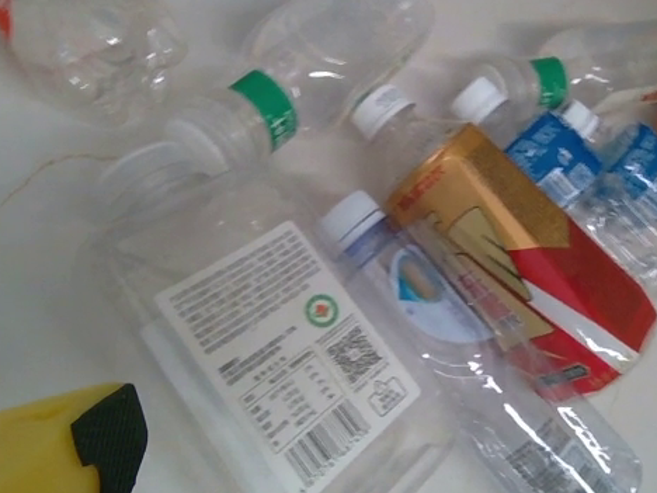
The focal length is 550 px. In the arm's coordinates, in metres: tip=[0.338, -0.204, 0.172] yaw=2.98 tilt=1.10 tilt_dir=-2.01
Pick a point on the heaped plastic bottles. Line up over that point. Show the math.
Heaped plastic bottles: pixel (518, 275)
Going straight down, the gripper lands at: (256, 481)
Error right in the image ≈ 0.106 m
Error up in the image ≈ 0.090 m
Image right, in the arm's axes = (cos(yaw), sin(yaw)) = (cos(2.98), sin(2.98)) = (-0.987, 0.161)
Image up, in the arm's axes = (-sin(yaw), cos(yaw)) = (-0.161, -0.987)
Move = error right × image right + error up × image up = 0.106 × (-0.987, 0.161) + 0.090 × (-0.161, -0.987) = (-0.119, -0.072) m
New position = tip + move = (0.338, -0.204) + (-0.119, -0.072) = (0.219, -0.276) m
Length of the move = √((-0.119)² + (-0.072)²) = 0.139 m
Lined up already (within 0.02 m)? 0.139 ≥ 0.02, so no
